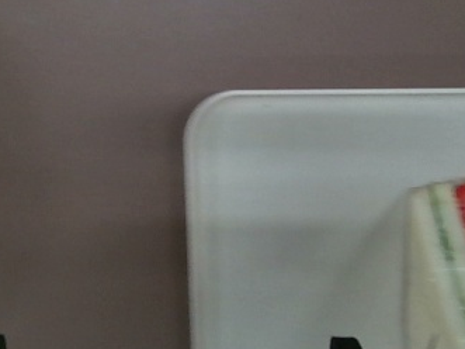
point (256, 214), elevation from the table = 0 centimeters
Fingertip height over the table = 21 centimeters
